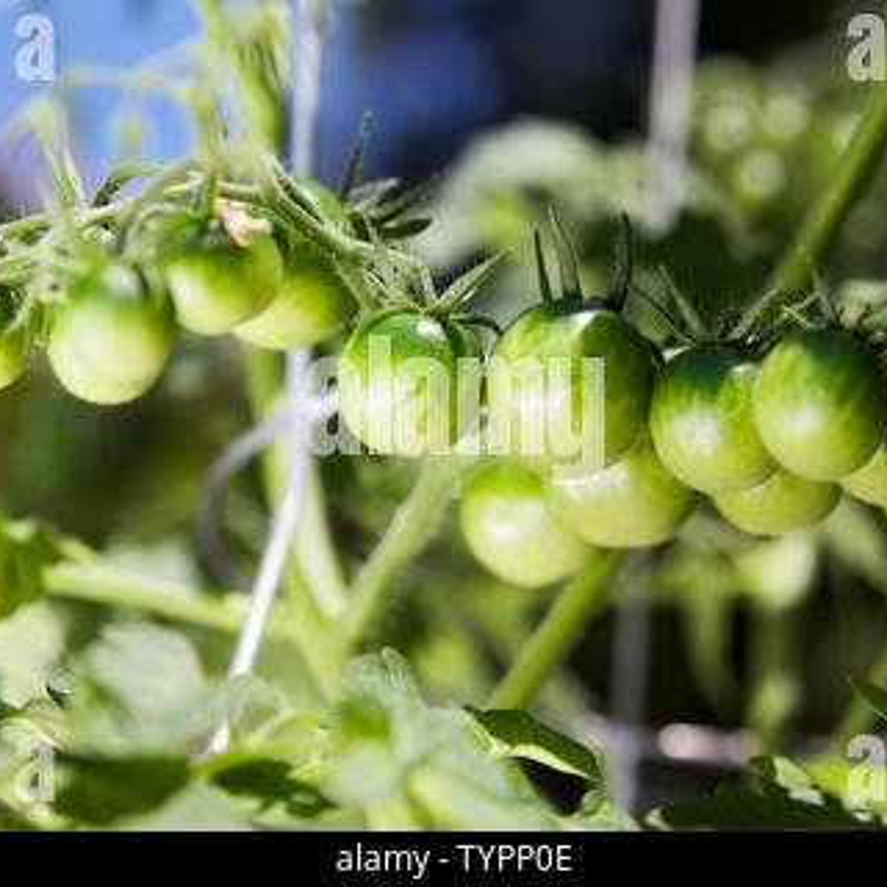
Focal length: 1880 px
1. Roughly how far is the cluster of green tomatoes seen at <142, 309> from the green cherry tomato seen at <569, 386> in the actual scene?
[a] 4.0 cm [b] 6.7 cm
[b] 6.7 cm
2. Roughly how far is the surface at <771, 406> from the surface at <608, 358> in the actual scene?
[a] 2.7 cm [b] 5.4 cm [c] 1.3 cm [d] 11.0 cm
[a] 2.7 cm
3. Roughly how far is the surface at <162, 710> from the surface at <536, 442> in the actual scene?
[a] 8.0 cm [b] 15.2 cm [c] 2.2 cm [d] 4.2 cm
[a] 8.0 cm
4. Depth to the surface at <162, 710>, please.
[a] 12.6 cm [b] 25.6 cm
[b] 25.6 cm
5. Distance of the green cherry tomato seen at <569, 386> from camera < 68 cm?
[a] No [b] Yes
[b] Yes
